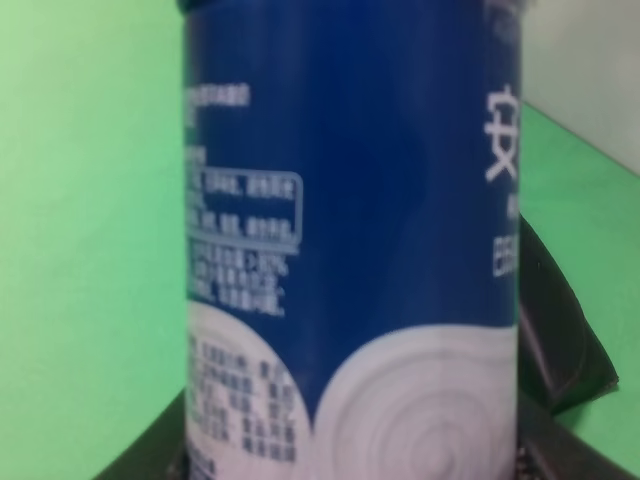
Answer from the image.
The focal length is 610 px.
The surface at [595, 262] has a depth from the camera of 19.8in.
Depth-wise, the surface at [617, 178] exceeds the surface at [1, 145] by 4.9in.
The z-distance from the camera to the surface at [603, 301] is 19.0in.
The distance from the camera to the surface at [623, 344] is 18.3in.
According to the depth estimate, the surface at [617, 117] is 19.6in from the camera.
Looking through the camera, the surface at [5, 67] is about 18.7in away.
